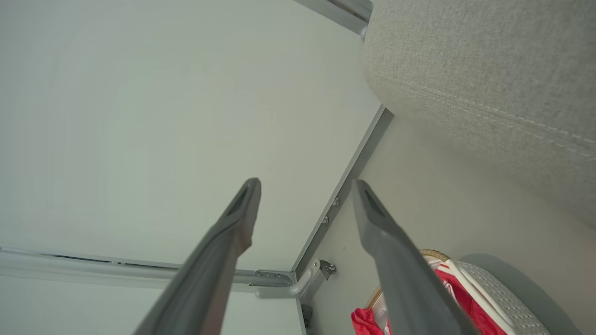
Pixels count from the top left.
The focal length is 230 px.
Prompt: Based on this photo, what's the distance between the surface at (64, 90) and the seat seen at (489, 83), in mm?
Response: 788 millimeters

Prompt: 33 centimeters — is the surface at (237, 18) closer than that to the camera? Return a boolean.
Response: false

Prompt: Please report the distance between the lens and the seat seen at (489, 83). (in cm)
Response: 16.6 centimeters

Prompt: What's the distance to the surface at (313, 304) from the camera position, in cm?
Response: 93.7 centimeters

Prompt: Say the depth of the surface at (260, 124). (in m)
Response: 0.662 meters

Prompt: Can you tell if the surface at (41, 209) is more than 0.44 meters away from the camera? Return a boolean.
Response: true

